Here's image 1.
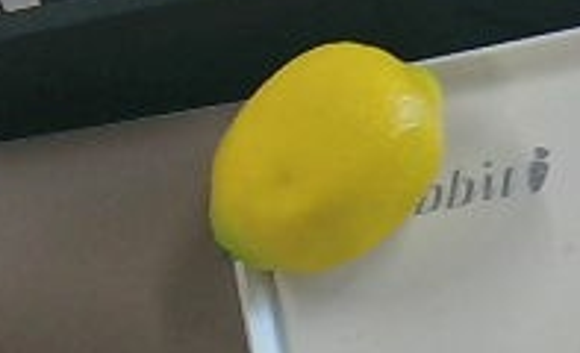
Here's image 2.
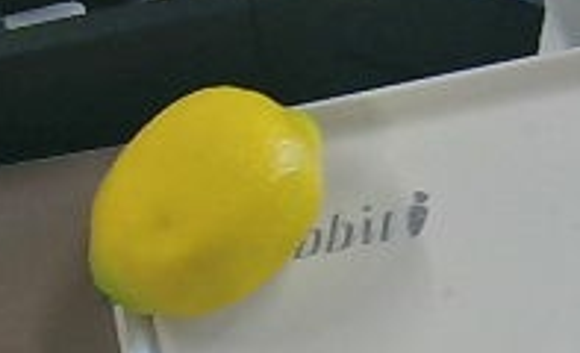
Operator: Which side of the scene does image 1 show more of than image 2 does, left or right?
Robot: left
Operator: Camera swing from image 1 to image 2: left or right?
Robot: right
